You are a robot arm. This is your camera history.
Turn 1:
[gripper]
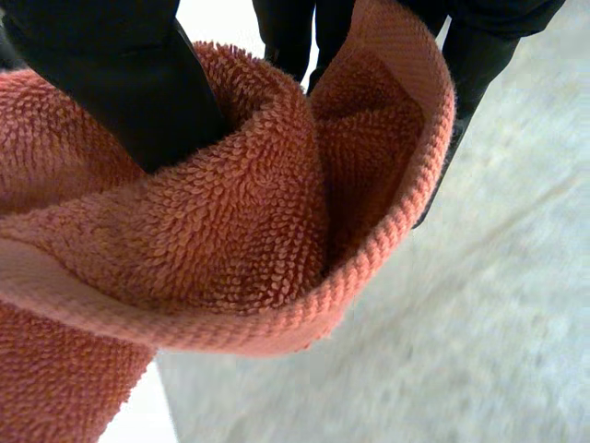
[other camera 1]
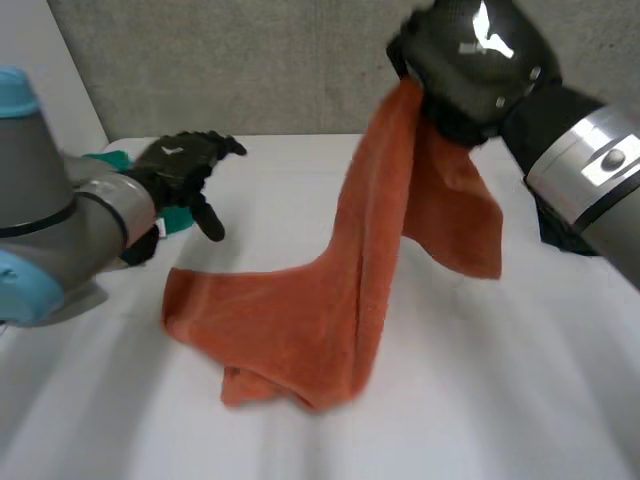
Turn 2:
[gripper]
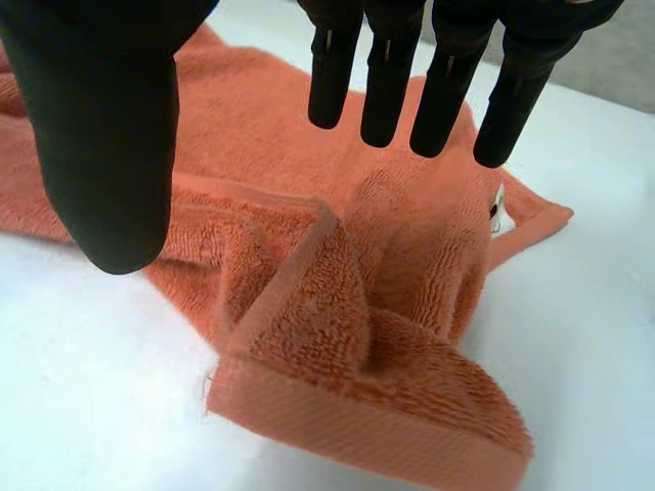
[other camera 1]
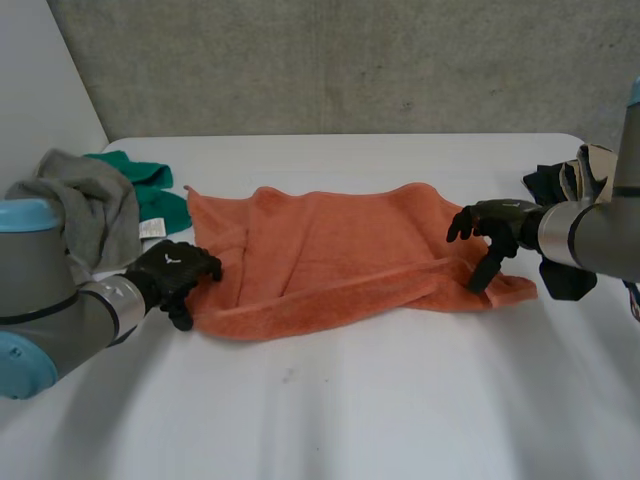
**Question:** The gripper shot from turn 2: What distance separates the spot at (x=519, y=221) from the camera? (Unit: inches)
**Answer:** 11.5 in.

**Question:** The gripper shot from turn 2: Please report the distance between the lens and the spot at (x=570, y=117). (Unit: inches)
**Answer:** 17.9 in.

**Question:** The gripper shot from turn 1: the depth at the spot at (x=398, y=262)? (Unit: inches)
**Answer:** 26.9 in.

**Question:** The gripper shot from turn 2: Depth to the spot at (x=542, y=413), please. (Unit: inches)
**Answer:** 7.6 in.

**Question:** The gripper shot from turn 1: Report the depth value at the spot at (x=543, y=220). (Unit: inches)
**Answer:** 25.1 in.

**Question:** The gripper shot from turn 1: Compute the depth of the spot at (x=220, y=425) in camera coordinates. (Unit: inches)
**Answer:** 24.6 in.

